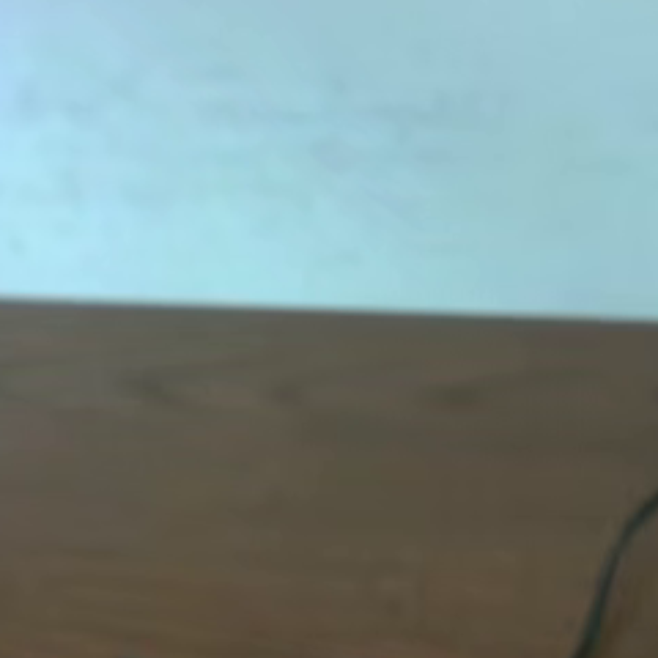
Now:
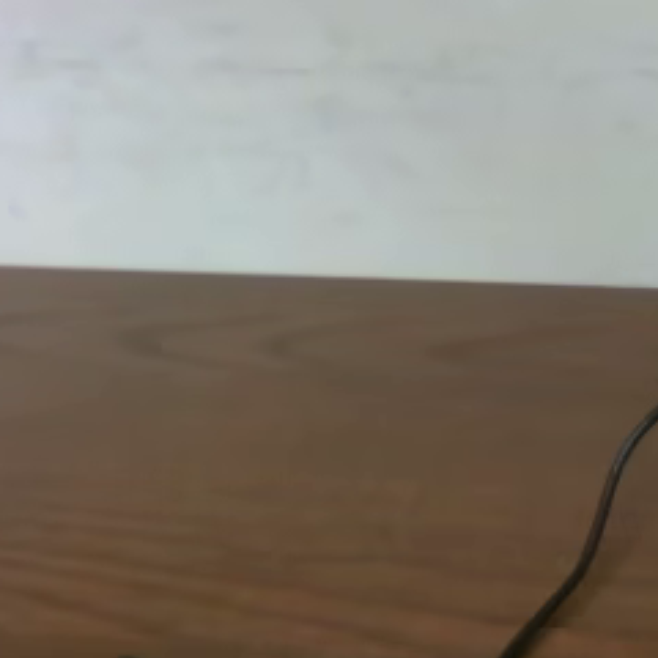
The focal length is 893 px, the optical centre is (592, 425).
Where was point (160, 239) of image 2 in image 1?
[162, 273]
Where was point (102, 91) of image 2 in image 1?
[100, 132]
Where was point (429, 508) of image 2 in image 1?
[436, 579]
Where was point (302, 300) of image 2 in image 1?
[305, 337]
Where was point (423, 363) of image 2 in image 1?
[426, 411]
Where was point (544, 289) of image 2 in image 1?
[542, 322]
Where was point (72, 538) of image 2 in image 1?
[99, 616]
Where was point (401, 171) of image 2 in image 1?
[399, 209]
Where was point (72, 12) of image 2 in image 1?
[67, 56]
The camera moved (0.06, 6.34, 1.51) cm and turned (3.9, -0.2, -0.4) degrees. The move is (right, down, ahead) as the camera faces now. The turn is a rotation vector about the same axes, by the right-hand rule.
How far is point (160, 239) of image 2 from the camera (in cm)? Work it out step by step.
In image 1: (162, 273)
Lens distortion: small
With the camera's turn undone = (162, 273) rotated by (-3.9, 0.2, 0.4) degrees = (171, 332)
Parallax in y = 332 - 239 = 93 px
Pixels from centre = 332 - 425 = -93 px
Depth = (focal length * move down - pixels from centre * move ahead) / parallax = (893 * 6.34 - (-93) * 1.51) / 93 = (5661.62 - (-140.43)) / 93 = 5802.05 / 93 = 62.4 cm
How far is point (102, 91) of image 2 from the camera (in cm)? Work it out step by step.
In image 1: (100, 132)
Lens distortion: small
With the camera's turn undone = (100, 132) rotated by (-3.9, 0.2, 0.4) degrees = (115, 195)
Parallax in y = 195 - 91 = 104 px
Pixels from centre = 195 - 425 = -230 px
Depth = (focal length * move down - pixels from centre * move ahead) / parallax = (893 * 6.34 - (-230) * 1.51) / 104 = (5661.62 - (-347.3)) / 104 = 6008.92 / 104 = 57.8 cm
